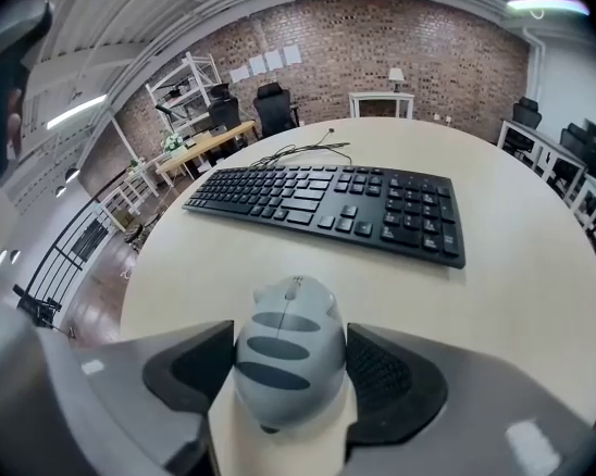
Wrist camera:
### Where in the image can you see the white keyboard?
Can't see any white keyboard.

